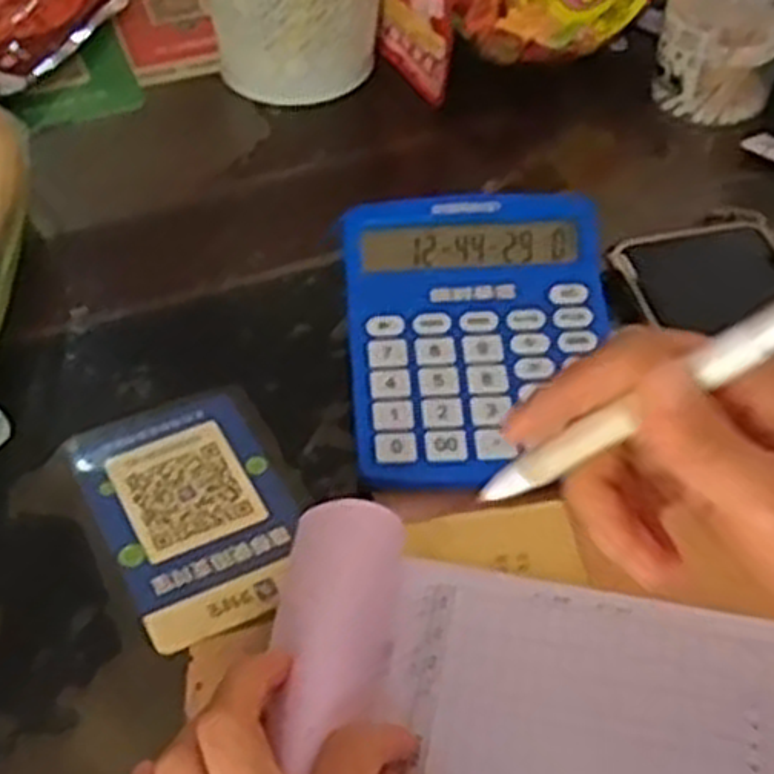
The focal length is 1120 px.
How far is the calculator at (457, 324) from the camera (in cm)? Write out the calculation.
Edges: (474, 193), (474, 489)
Actual size ≈ 13.4 cm
Size in the image = 489 − 193 = 296 px
Depth = focal length × actual size / size in the image = 1120 × 13.4 / 296 = 50.7 cm
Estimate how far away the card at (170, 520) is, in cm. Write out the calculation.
Edges: (154, 409), (248, 621)
Actual size ≈ 10.2 cm
Size in the image = √((248 − 154)² + (621 − 409)²) = 232 px
Depth = focal length × actual size / size in the image = 1120 × 10.2 / 232 = 49.2 cm
